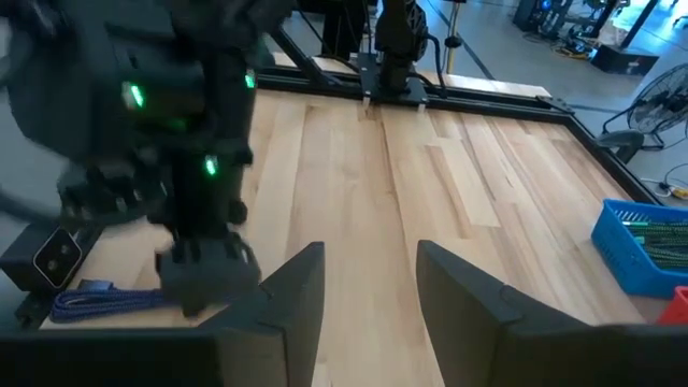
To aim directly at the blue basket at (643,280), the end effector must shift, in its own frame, down.
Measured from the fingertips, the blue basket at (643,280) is 42.1 cm away.
